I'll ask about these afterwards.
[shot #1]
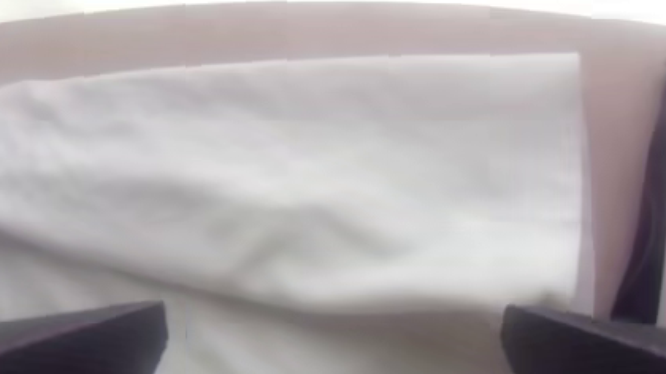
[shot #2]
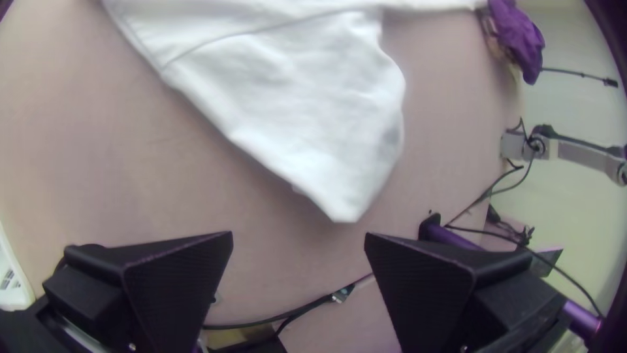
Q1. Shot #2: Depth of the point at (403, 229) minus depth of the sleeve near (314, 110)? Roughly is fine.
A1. 0.09 meters more distance.

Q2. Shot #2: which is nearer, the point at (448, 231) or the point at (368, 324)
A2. The point at (448, 231), it seems.

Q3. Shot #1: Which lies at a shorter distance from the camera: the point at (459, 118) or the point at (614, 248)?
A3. Going with the point at (614, 248).

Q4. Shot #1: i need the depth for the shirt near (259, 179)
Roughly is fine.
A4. Depth: 0.29 meters.

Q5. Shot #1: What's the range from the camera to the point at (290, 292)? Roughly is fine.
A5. That's 0.26 meters.

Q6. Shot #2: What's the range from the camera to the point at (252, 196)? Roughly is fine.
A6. Depth: 0.19 meters.

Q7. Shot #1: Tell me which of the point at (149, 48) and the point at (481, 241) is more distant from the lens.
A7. The point at (149, 48) is deeper.

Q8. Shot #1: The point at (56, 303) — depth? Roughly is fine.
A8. Estimated at 0.30 meters.

